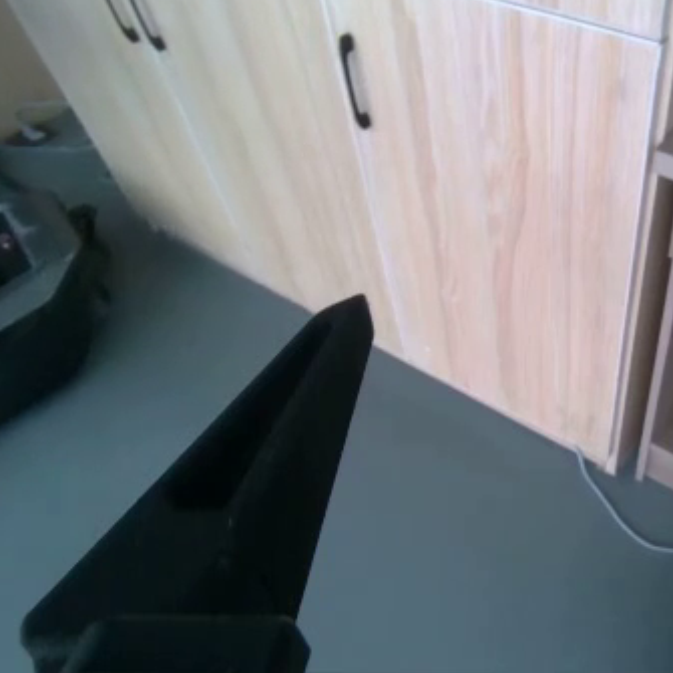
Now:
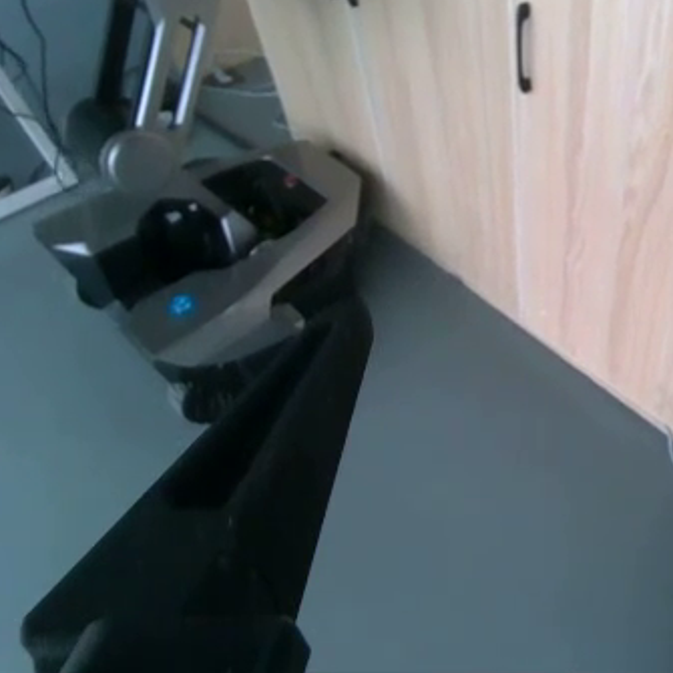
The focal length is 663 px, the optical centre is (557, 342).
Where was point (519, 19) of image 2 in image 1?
[343, 52]
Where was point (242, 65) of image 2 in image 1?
[53, 119]
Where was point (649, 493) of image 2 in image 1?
[567, 517]
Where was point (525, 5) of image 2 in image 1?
[347, 37]
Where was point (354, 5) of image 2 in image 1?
[161, 48]
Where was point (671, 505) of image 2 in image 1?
[591, 525]
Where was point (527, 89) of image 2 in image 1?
[366, 125]
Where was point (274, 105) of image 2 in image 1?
[95, 159]
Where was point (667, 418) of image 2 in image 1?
[573, 437]
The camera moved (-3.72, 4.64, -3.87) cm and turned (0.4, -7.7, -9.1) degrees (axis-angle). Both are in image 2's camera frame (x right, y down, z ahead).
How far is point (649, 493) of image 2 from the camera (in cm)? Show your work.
In image 1: (567, 517)
Lens distortion: small
With the camera's turn undone = (567, 517) rotated by (-0.4, 7.7, 9.1) degrees = (628, 530)
Parallax in y = 530 - 493 = 37 px
Pixels from centre = 530 - 342 = 188 px
Depth = (focal length * move down - pixels from centre * move ahead) / parallax = (663 * 4.64 - 188 * (-3.87)) / 37 = (3076.32 - (-727.56)) / 37 = 3803.88 / 37 = 102.8 cm
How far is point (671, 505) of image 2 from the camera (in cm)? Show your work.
In image 1: (591, 525)
Lens distortion: small
With the camera's turn undone = (591, 525) rotated by (-0.4, 7.7, 9.1) degrees = (651, 543)
Parallax in y = 543 - 505 = 38 px
Pixels from centre = 543 - 342 = 201 px
Depth = (focal length * move down - pixels from centre * move ahead) / parallax = (663 * 4.64 - 201 * (-3.87)) / 38 = (3076.32 - (-777.87)) / 38 = 3854.19 / 38 = 101.4 cm
